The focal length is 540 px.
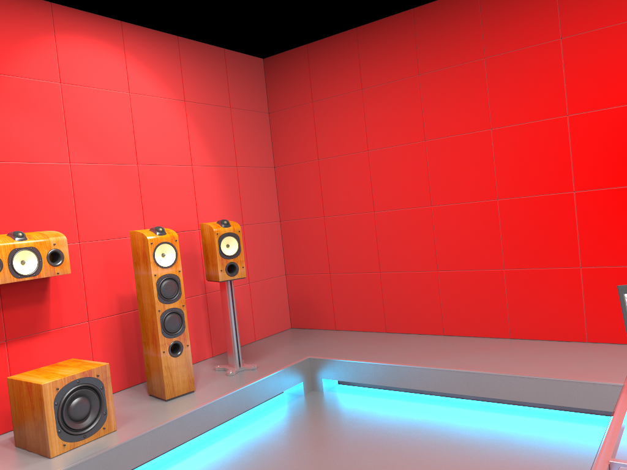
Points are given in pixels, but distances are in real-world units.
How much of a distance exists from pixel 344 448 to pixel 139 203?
6.99 ft

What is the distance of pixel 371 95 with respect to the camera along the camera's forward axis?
4.36 meters

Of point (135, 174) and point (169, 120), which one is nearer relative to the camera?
point (135, 174)

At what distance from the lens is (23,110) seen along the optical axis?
3.18 m

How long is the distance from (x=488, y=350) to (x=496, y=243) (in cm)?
77

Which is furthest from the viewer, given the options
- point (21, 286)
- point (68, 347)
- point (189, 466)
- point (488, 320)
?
point (488, 320)

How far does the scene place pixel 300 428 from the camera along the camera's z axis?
3.28 metres

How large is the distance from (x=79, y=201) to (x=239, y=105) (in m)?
1.75

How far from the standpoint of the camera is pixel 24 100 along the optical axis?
3.19 metres

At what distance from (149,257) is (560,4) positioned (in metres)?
3.05

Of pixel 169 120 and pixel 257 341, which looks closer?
pixel 169 120

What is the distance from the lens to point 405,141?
13.9 ft

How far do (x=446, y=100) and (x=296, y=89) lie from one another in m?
1.41

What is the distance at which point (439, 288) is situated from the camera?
417cm

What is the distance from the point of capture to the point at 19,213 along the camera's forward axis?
123 inches

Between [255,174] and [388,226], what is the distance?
1.28m

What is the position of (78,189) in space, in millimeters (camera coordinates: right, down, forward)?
(-1485, -288, 3425)

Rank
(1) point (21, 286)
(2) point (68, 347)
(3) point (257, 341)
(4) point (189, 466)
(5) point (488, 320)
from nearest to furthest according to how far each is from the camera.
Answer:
(4) point (189, 466) < (1) point (21, 286) < (2) point (68, 347) < (5) point (488, 320) < (3) point (257, 341)

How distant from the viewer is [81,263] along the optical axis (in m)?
3.41

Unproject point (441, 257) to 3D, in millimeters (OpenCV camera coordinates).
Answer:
(976, 175, 4133)

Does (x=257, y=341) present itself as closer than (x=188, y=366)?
No

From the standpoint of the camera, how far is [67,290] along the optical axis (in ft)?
10.9

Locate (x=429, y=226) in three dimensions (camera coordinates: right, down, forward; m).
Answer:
(0.89, -0.06, 4.17)
